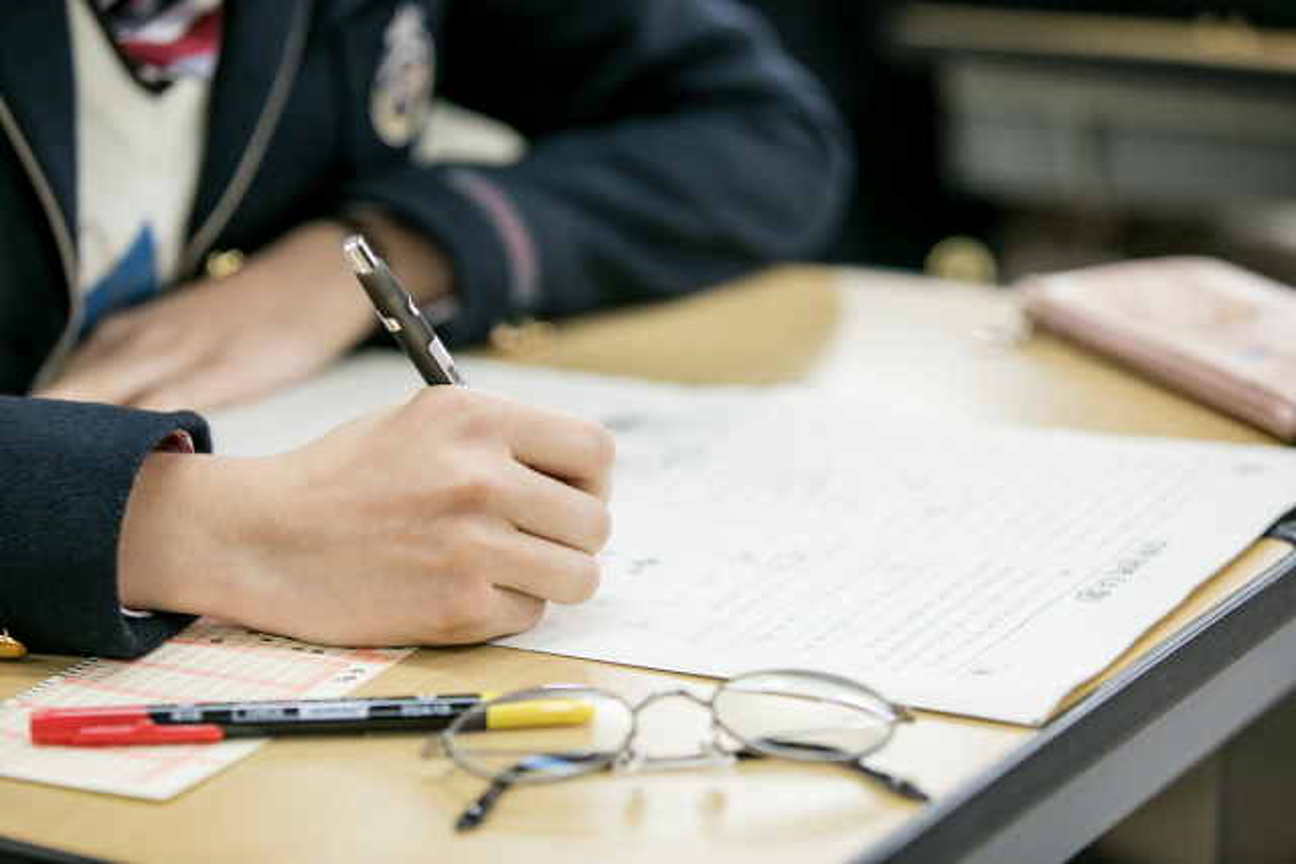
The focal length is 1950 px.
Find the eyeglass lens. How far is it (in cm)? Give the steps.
Position in the image: (804, 717)
Opposite edges: (711, 705), (894, 727)
Size in pixels = √((894 - 711)² + (727 - 705)²) = 184 px
Real size ≈ 4.9 cm
Depth = focal length · real size / size in pixels = 1950 · 4.9 / 184 = 51.9 cm
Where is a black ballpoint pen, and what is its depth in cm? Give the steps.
Position in the image: (401, 316)
Opposite edges: (347, 239), (458, 385)
Size in pixels = √((458 - 347)² + (385 - 239)²) = 183 px
Real size ≈ 5.5 cm
Depth = focal length · real size / size in pixels = 1950 · 5.5 / 183 = 58.6 cm
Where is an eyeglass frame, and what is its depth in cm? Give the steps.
Position in the image: (669, 763)
Opposite edges: (422, 755), (916, 719)
Size in pixels = √((916 - 422)² + (755 - 719)²) = 495 px
Real size ≈ 12.9 cm
Depth = focal length · real size / size in pixels = 1950 · 12.9 / 495 = 50.8 cm
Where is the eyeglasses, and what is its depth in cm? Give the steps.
Position in the image: (614, 725)
Opposite edges: (424, 749), (910, 717)
Size in pixels = √((910 - 424)² + (749 - 717)²) = 487 px
Real size ≈ 12.8 cm
Depth = focal length · real size / size in pixels = 1950 · 12.8 / 487 = 51.3 cm
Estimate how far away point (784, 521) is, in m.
0.665
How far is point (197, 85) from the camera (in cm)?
82.0
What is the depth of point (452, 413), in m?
0.578
